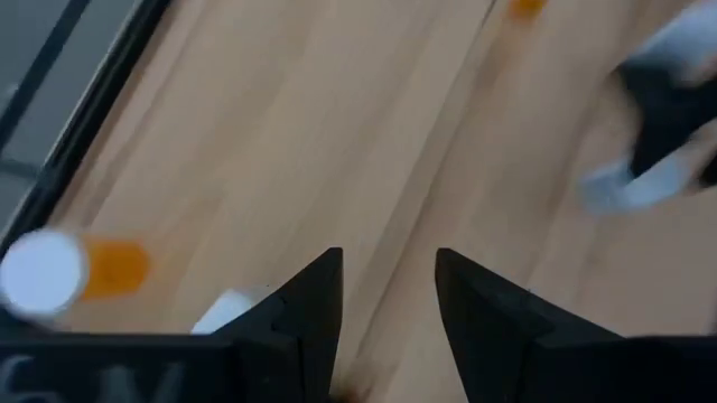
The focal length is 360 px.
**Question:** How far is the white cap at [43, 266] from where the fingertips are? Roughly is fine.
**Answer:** 8 inches.

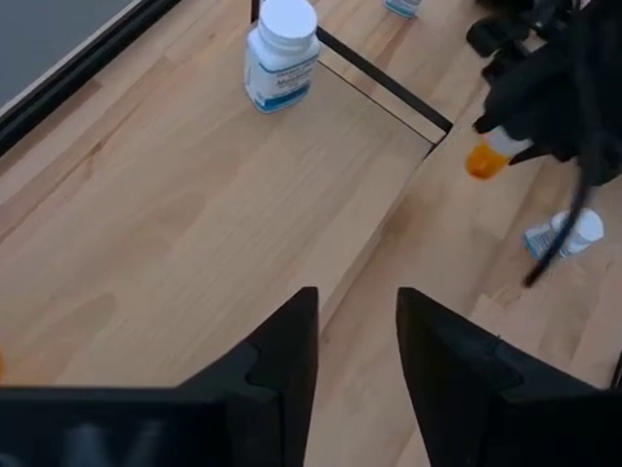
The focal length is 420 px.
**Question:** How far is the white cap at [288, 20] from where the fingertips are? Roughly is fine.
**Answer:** 10 inches.

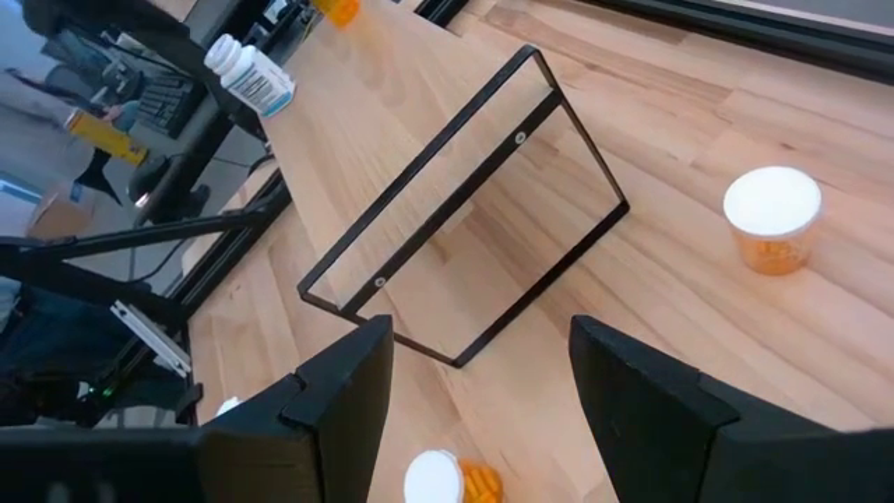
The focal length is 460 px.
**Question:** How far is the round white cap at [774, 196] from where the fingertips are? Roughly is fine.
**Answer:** 9 inches.

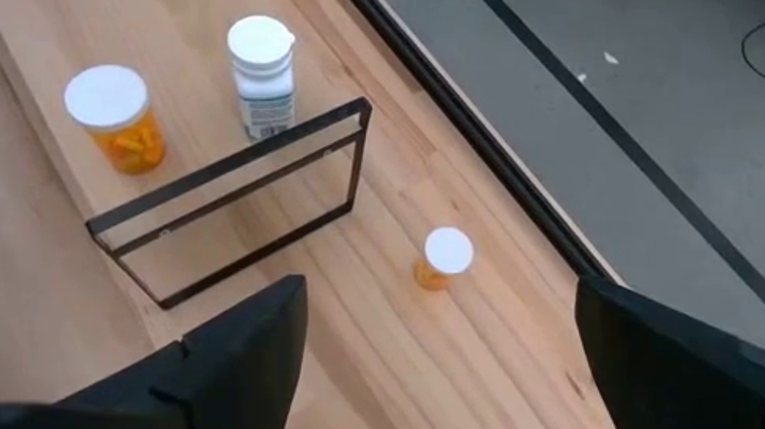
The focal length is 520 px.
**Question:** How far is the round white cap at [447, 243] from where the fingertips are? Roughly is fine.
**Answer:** 14 inches.

